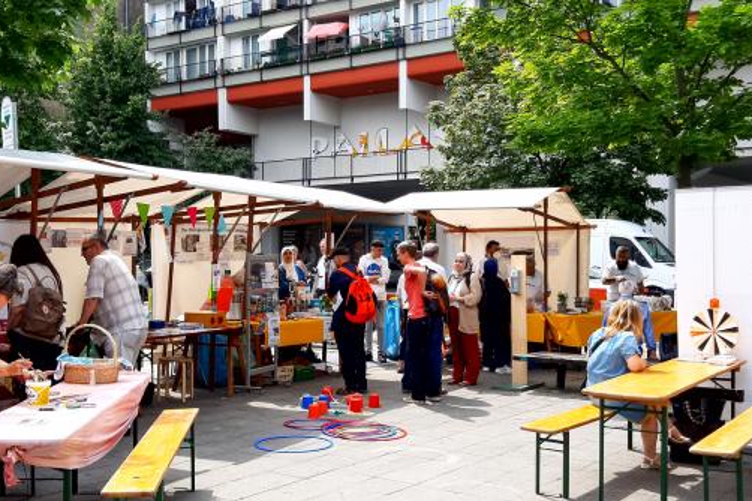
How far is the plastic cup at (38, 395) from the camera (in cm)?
526.6
